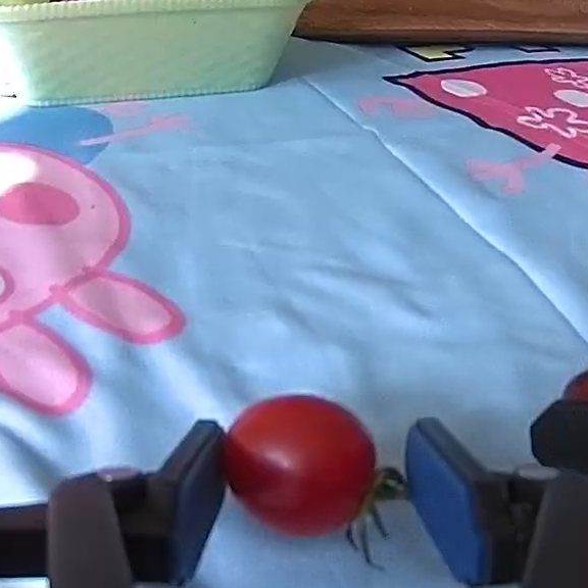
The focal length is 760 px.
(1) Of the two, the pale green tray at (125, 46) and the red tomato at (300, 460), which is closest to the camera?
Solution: red tomato
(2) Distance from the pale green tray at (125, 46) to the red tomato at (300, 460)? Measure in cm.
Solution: 25.7
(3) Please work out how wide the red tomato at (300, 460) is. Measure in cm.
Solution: 2.9
